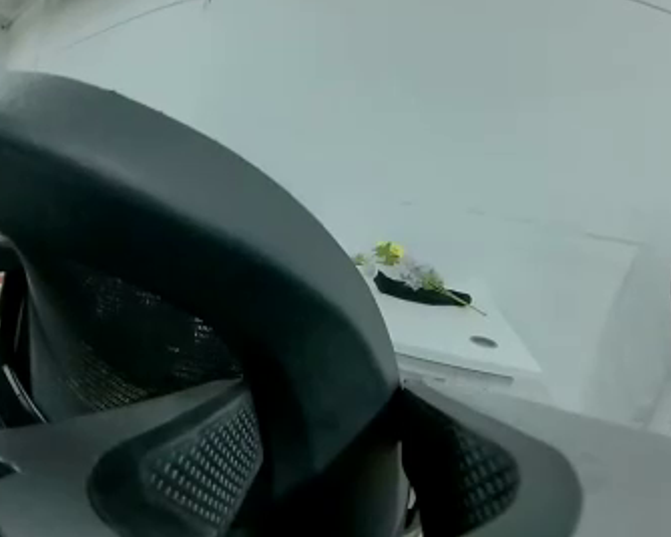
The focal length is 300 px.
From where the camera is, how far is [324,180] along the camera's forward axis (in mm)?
1309

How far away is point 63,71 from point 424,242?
339.9 centimetres

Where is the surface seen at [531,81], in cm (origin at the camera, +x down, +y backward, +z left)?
(-74.8, -99.9, -82.3)

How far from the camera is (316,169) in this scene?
131.3 cm

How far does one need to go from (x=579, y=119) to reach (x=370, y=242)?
1.03m

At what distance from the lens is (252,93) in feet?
4.44

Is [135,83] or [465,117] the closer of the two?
[465,117]

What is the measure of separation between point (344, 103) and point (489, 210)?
30.31 inches

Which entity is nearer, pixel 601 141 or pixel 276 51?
pixel 601 141

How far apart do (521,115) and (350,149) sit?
0.73m

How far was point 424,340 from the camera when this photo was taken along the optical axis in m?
0.74

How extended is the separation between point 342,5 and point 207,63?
814mm

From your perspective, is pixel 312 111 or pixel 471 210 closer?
pixel 471 210

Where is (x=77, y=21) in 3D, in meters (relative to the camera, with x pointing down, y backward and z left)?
(-2.278, -1.780, 2.481)

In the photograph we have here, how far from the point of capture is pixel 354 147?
125.0 cm

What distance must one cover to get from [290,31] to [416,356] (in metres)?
1.55

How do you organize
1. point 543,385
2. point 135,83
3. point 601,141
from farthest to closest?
point 135,83
point 543,385
point 601,141

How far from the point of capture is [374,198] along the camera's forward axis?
1256mm

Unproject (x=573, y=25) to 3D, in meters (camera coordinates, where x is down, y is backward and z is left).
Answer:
(-1.026, -0.891, -1.070)

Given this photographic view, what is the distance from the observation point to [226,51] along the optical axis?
4.480ft

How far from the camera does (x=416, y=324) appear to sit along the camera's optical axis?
0.84 meters

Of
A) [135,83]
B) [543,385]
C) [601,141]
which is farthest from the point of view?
[135,83]

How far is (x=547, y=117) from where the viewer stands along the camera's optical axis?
100.7 centimetres
